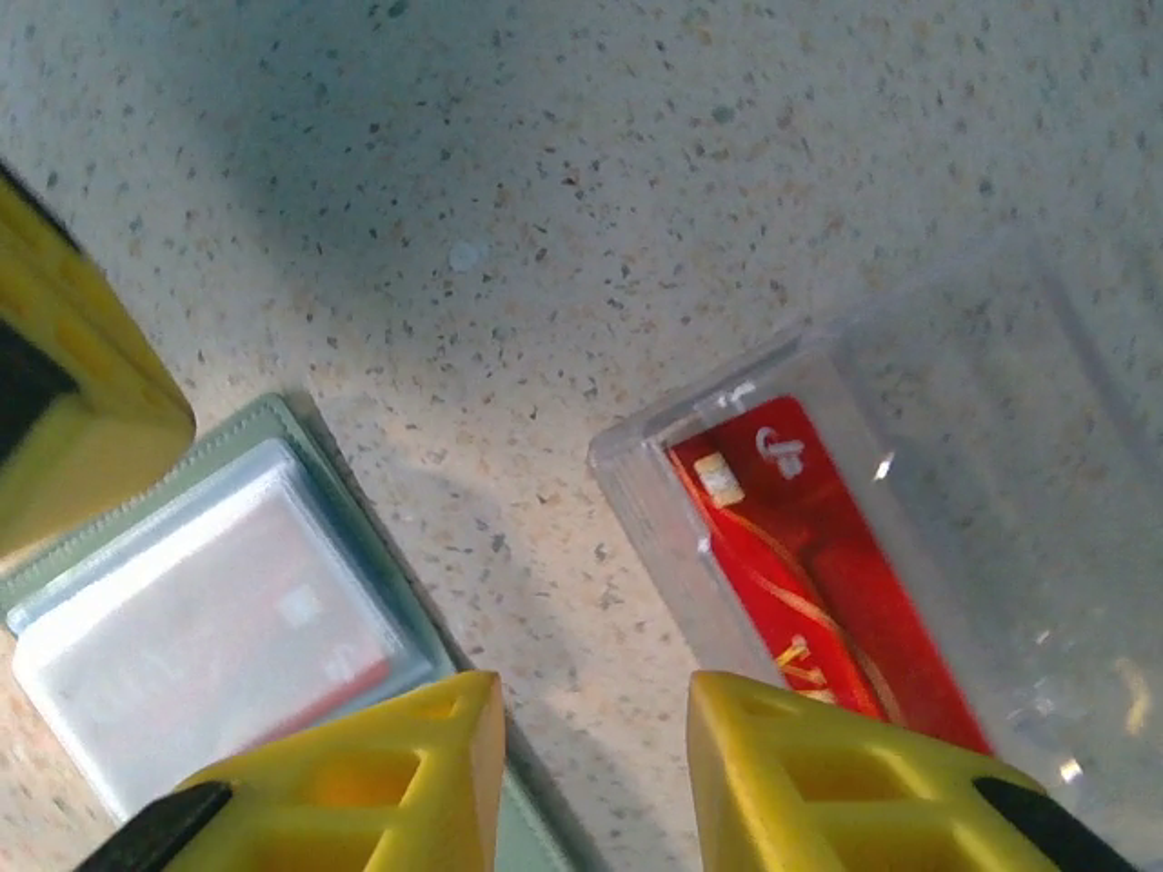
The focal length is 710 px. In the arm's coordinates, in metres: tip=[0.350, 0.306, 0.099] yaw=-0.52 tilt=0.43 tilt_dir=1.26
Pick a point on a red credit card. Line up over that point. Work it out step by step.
Red credit card: pixel (809, 573)
Where the gripper would land: (625, 567)
Gap right in the image: about 0.038 m
Gap up in the image: about 0.007 m
Image right, in the arm's axes = (cos(yaw), sin(yaw)) = (cos(-0.52), sin(-0.52)) = (0.868, -0.497)
Image up, in the arm's axes = (-sin(yaw), cos(yaw)) = (0.497, 0.868)
Move = gap right * image right + gap up * image up = 0.038 * (0.868, -0.497) + 0.007 * (0.497, 0.868) = (0.036, -0.013) m
Target = tip + move = (0.350, 0.306) + (0.036, -0.013) = (0.386, 0.293) m
Length of the move = sqrt(0.036^2 + (-0.013)^2) = 0.038 m
Lined up already (within 0.02 m)? 0.038 >= 0.02, so no
